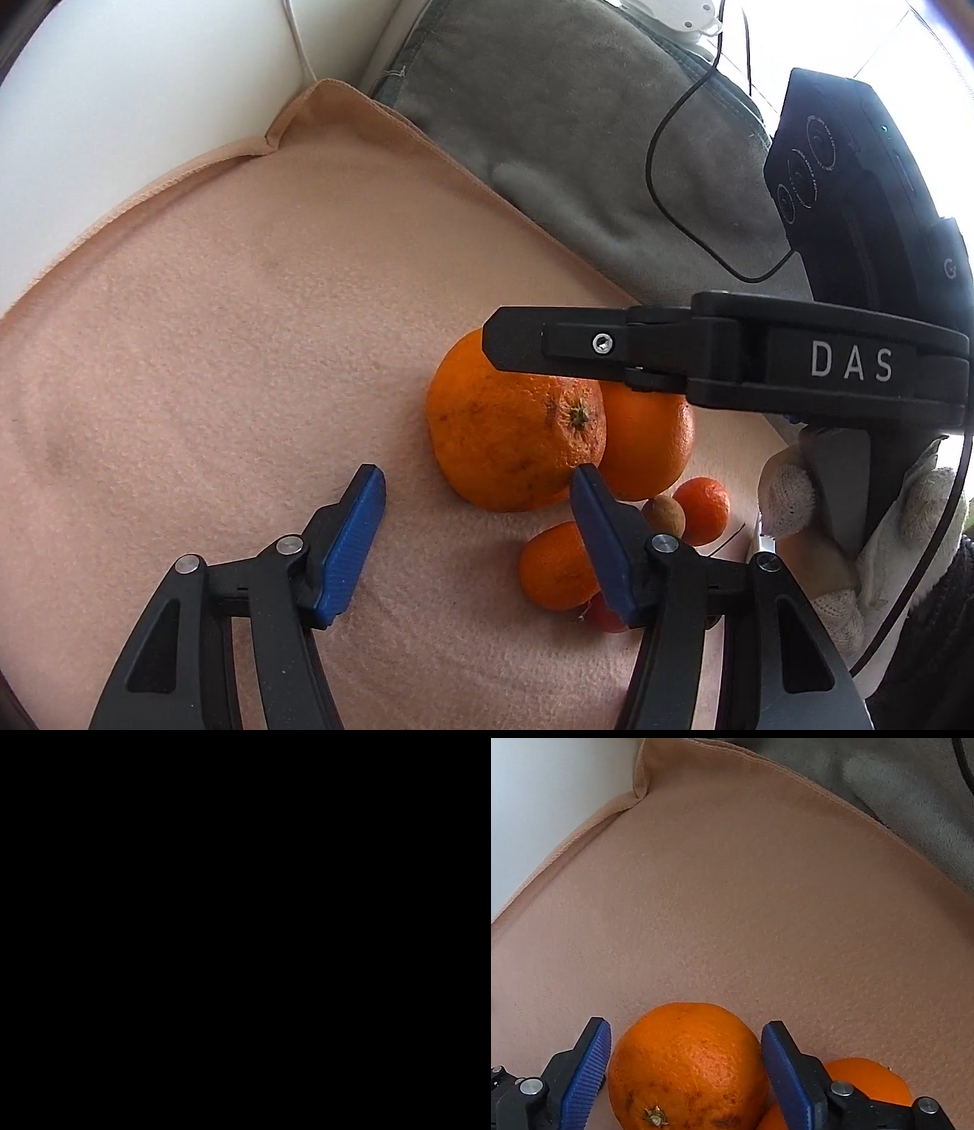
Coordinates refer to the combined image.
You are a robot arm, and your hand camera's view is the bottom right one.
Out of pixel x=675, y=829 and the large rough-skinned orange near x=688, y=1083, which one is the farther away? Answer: Pixel x=675, y=829
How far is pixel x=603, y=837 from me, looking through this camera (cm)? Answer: 23.4 cm
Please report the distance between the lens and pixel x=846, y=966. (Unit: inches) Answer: 6.2 in
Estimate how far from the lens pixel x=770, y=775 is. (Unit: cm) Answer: 19.9 cm
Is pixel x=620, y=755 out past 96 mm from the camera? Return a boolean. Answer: True
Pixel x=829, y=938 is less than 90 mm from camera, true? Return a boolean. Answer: False
